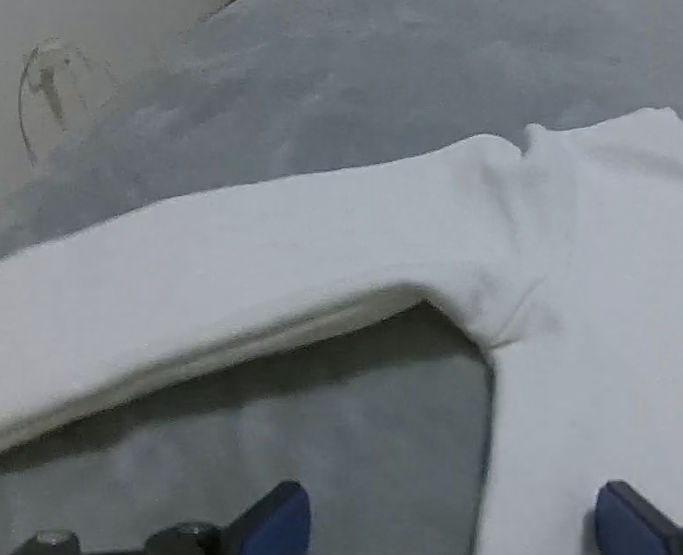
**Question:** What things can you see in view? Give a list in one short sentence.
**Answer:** I can see a white long-sleeved garment, a grey fabric-like surface, part of a pale wall or floor, and my blue-and-black gripper fingers.

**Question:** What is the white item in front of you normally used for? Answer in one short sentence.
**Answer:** It is normally worn as clothing on the upper body.

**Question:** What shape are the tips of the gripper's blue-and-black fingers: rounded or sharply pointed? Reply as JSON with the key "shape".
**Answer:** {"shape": "rounded"}

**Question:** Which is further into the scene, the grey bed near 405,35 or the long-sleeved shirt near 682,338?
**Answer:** That's the grey bed.

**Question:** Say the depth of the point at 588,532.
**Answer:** Somewhere near 5.5 inches.

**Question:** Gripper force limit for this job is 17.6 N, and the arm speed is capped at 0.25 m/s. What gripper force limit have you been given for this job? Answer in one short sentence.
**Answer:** The gripper force limit is 17.6 N.

